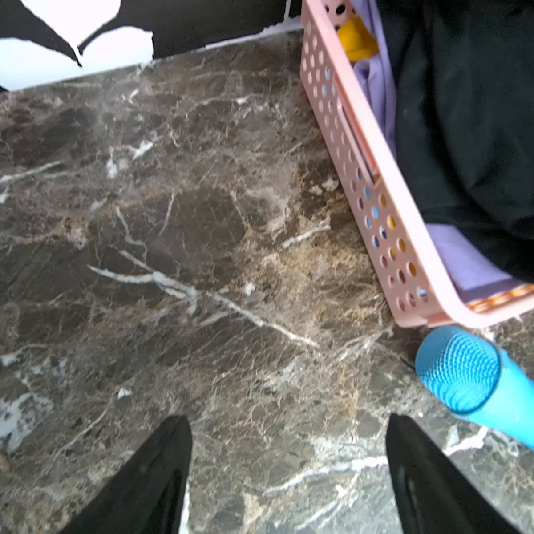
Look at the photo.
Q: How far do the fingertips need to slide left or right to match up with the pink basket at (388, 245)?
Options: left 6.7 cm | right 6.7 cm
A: right 6.7 cm
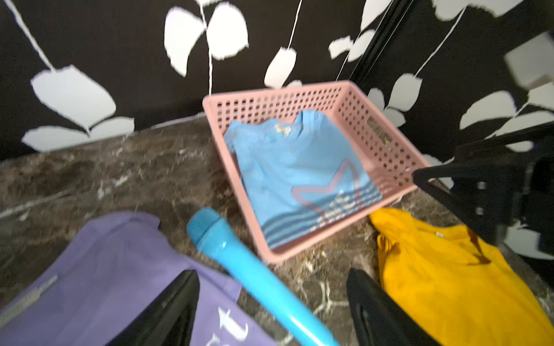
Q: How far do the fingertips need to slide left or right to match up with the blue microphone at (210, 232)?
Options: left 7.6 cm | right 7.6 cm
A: left 7.6 cm
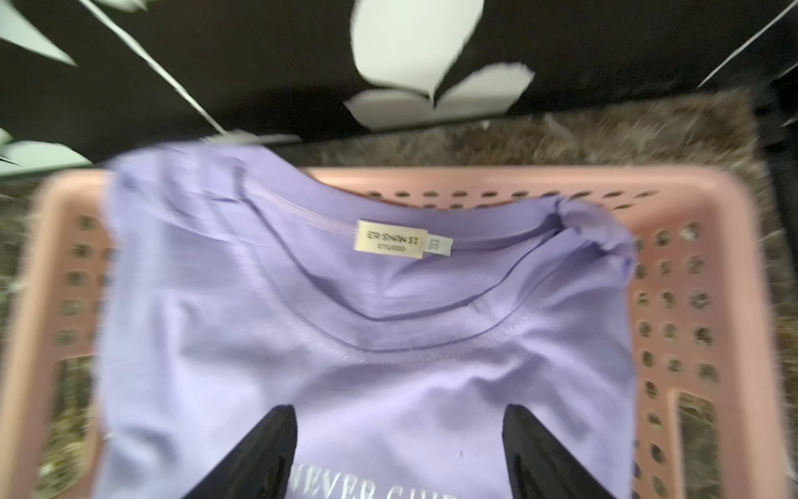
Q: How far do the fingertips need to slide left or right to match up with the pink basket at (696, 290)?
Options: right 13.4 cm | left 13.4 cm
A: right 13.4 cm
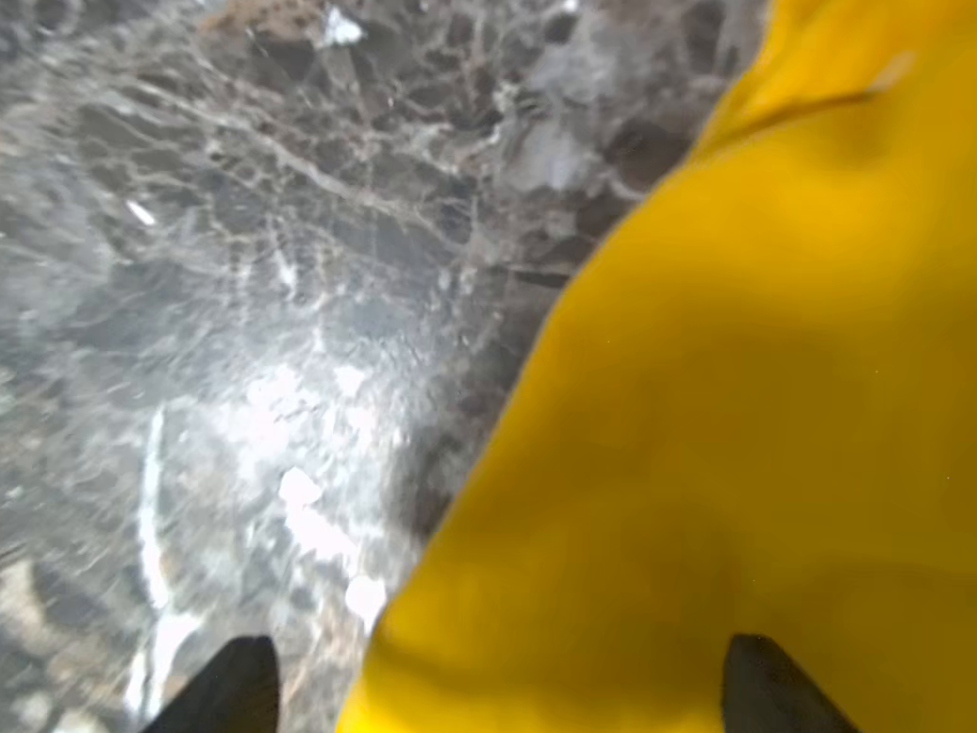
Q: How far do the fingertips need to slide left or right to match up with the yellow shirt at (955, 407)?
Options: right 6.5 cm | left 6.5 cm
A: right 6.5 cm
